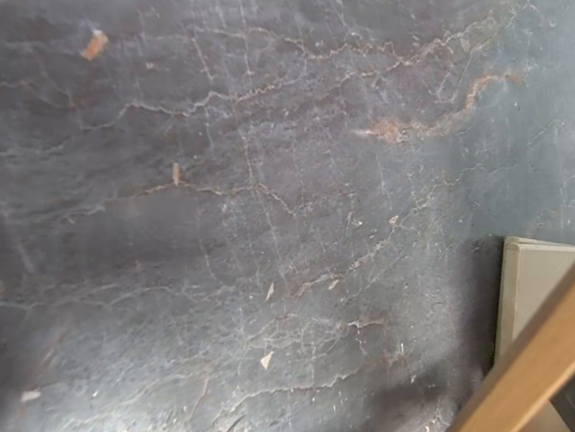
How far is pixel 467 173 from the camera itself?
235 mm

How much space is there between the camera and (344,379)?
17.7 centimetres

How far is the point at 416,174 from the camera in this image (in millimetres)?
206

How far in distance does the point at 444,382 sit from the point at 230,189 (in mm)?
166

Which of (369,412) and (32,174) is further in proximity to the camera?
(369,412)

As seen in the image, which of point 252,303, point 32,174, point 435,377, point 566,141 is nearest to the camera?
point 32,174

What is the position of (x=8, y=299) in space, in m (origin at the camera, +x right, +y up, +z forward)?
(-0.069, -0.019, 0.101)

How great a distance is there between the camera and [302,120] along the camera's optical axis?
0.160 meters

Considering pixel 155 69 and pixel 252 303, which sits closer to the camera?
pixel 155 69

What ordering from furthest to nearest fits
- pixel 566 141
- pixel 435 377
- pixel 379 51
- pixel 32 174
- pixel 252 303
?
pixel 566 141
pixel 435 377
pixel 379 51
pixel 252 303
pixel 32 174

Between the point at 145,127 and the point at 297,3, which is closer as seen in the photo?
the point at 145,127

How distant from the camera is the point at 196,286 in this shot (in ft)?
0.438

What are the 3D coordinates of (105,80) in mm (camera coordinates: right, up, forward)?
(-50, 34, 116)

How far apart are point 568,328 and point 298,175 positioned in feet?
0.312

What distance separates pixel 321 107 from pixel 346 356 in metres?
0.098

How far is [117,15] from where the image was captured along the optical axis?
0.386 ft

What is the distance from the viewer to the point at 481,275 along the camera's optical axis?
0.815 ft

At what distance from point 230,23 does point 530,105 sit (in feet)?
0.750

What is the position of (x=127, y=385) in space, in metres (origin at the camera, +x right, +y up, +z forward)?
(-0.047, -0.047, 0.119)

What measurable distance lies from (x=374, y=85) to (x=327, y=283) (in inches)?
3.24

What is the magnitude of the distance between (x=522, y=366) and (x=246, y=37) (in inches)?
4.99

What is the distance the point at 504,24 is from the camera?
256 millimetres

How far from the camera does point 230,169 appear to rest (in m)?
0.141
